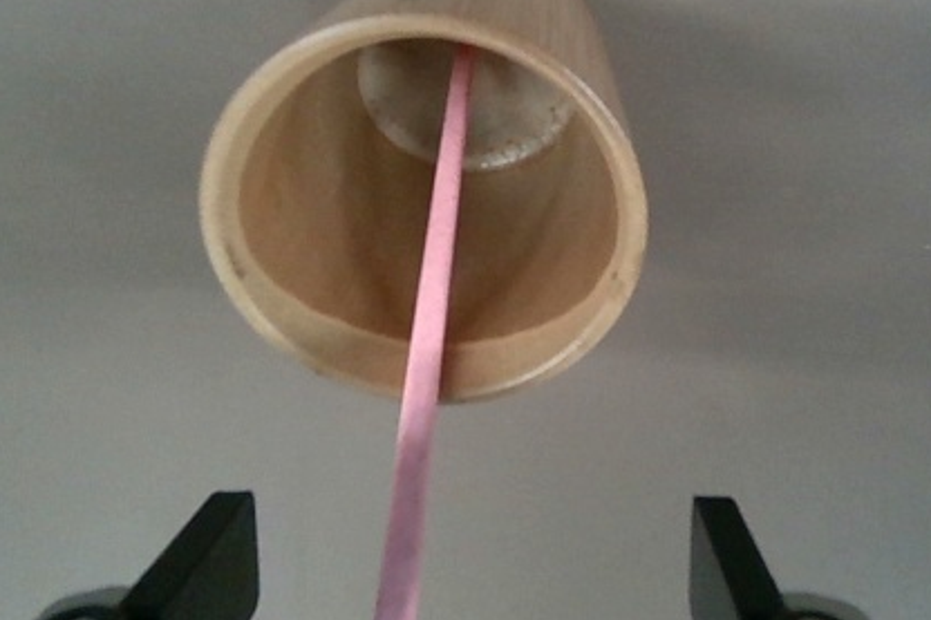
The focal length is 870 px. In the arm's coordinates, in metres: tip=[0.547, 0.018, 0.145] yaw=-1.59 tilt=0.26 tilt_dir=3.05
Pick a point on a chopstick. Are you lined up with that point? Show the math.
Chopstick: at (426, 410)
Where the gripper would land: (509, 230)
Gap right in the image ≈ -0.011 m
Gap up in the image ≈ 0.018 m, after correcting for the viewing angle (in raw pixels, the point is below the landing spot)
Image right, in the arm's axes = (cos(yaw), sin(yaw)) = (cos(-1.59), sin(-1.59)) = (-0.019, -1.000)
Image up, in the arm's axes = (-sin(yaw), cos(yaw)) = (1.000, -0.019)
Move = gap right · image right + gap up · image up = -0.011 · (-0.019, -1.000) + 0.018 · (1.000, -0.019) = (0.018, 0.011) m
New position = tip + move = (0.547, 0.018) + (0.018, 0.011) = (0.565, 0.029) m
Length of the move = √(0.018² + 0.011²) = 0.021 m
Lined up (within 0.02 m)? 0.021 ≥ 0.02, so no
